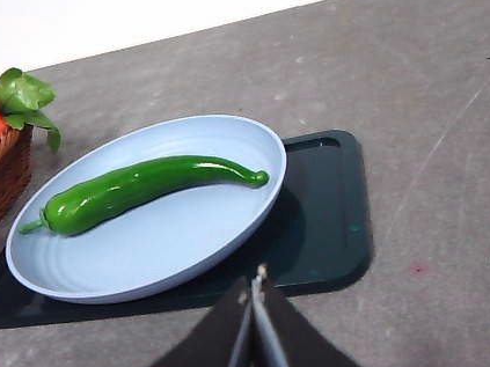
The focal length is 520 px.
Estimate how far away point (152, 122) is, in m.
0.532
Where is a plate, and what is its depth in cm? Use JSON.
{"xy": [162, 243], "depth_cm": 35.0}
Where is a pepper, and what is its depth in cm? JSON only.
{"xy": [100, 198], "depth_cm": 37.4}
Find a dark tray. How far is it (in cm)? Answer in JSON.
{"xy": [314, 239], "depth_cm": 31.7}
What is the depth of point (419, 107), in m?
0.413
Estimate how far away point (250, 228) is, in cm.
30.5
